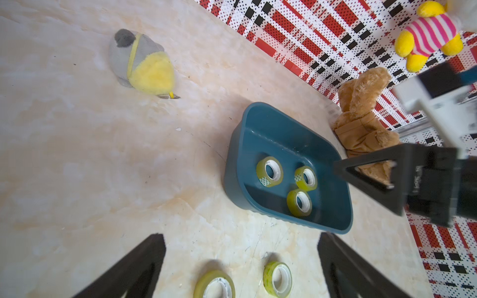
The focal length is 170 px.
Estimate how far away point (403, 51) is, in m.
0.382
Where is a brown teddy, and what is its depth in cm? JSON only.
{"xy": [361, 133], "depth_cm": 45.1}
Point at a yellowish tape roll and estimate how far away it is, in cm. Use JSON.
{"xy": [277, 273], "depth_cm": 25.4}
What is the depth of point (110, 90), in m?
0.220
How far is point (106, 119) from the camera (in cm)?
20.6
